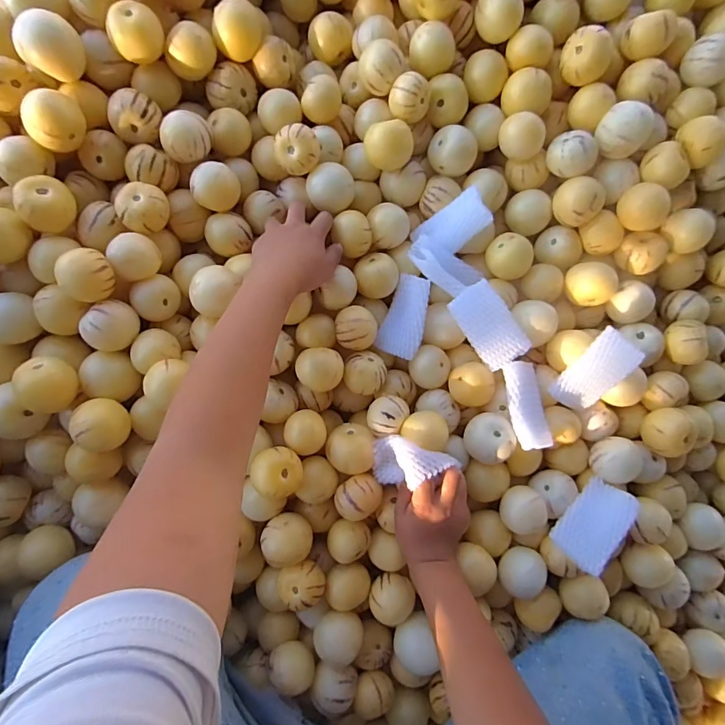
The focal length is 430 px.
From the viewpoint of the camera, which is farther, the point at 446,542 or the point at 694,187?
the point at 694,187

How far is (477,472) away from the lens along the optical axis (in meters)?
0.536

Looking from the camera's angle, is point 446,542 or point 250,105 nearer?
point 446,542

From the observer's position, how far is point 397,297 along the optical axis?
1.812 feet

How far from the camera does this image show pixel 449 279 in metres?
0.522

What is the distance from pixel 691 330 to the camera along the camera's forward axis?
1.741 feet

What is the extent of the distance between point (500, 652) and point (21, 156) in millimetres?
678

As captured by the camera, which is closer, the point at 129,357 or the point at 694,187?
the point at 129,357

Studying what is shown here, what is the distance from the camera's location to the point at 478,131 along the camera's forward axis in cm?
54.5

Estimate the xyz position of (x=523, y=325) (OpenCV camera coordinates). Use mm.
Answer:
(194, -45, 525)

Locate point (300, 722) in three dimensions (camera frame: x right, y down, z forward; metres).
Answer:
(-0.072, 0.422, 0.508)

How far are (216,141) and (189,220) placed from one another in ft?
0.328

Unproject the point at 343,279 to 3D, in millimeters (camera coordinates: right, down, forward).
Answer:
(-23, -100, 522)

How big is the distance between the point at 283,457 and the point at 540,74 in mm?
532

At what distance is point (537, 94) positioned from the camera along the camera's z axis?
0.522 m

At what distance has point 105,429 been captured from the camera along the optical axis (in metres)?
0.447

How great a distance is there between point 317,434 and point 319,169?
31.2 cm

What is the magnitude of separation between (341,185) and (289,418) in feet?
0.934

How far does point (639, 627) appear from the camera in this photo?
0.528 m

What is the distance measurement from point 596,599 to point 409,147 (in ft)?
1.880

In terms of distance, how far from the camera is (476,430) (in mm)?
515
